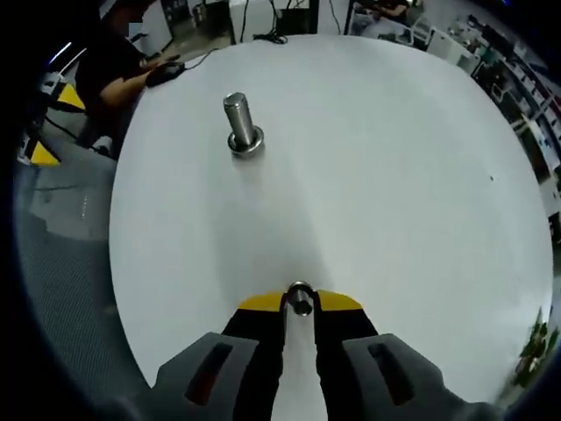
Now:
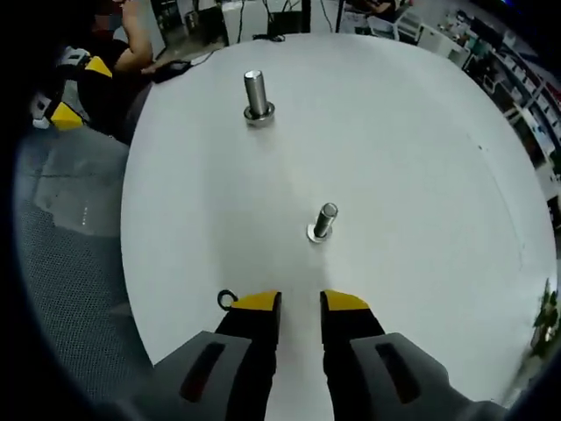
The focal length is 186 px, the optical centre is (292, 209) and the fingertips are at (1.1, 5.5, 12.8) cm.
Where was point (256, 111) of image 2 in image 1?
[242, 140]
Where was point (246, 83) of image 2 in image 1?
[227, 111]
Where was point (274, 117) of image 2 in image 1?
[264, 144]
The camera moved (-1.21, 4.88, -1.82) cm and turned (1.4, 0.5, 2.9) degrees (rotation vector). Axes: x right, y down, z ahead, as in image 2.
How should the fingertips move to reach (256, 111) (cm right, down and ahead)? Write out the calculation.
Same point in image 1: (242, 140)
Lens distortion: too large to triangulate
Depth ≈ 18.2 cm
Right of the camera ≈ -4.0 cm
Down from the camera ≈ -10.7 cm
From the fingertips = (right, down, depth) - fingertips = (-4.0, -10.7, 18.2) - (1.1, 5.5, 12.8) = (-5.1, -16.2, 5.4) cm
Between the fingers? no
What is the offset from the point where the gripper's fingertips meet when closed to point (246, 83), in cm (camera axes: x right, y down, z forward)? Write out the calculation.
Same point in image 1: (227, 111)
Lens distortion: too large to triangulate
Depth ≈ 14.8 cm
Right of the camera ≈ -4.5 cm
Down from the camera ≈ -12.3 cm
From the fingertips = (right, down, depth) - fingertips = (-4.5, -12.3, 14.8) - (1.1, 5.5, 12.8) = (-5.6, -17.8, 2.0) cm
Between the fingers? no
